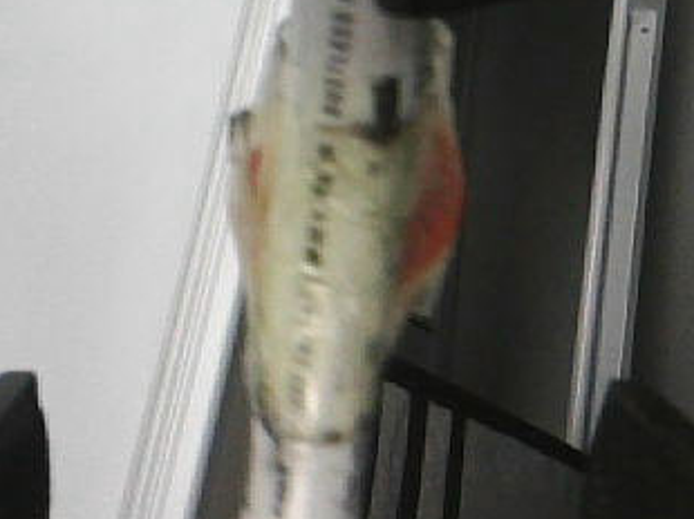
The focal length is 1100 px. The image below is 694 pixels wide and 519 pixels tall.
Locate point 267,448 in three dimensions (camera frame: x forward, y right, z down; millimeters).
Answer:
(123, -9, 20)

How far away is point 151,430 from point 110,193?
0.063 metres

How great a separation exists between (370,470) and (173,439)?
15.4cm

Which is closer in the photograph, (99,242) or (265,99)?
(265,99)

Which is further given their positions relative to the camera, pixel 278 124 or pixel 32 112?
pixel 32 112

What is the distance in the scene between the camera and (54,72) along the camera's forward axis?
29.5cm

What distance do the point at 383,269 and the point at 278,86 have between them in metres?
0.021

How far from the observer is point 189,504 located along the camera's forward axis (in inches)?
11.38

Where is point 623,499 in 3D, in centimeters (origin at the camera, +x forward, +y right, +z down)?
(10.5, 2.5, 2.2)

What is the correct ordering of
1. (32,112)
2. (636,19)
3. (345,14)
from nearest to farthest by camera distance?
(345,14), (32,112), (636,19)

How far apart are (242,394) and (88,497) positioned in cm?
5.0

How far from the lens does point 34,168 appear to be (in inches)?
11.39

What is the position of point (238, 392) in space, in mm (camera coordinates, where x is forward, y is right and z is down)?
(308, -30, 36)

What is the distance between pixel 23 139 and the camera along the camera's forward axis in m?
0.289

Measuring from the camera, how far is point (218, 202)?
307 millimetres

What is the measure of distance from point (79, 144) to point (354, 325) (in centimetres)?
20.1

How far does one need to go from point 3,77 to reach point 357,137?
0.695 feet

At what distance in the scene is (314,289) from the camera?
11.0cm

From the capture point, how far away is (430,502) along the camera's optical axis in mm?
474

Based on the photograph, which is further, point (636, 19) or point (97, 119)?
point (636, 19)

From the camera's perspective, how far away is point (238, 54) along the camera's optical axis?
318mm

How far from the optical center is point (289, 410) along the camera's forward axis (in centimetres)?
11.8

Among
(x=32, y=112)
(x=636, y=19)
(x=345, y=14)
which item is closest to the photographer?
(x=345, y=14)
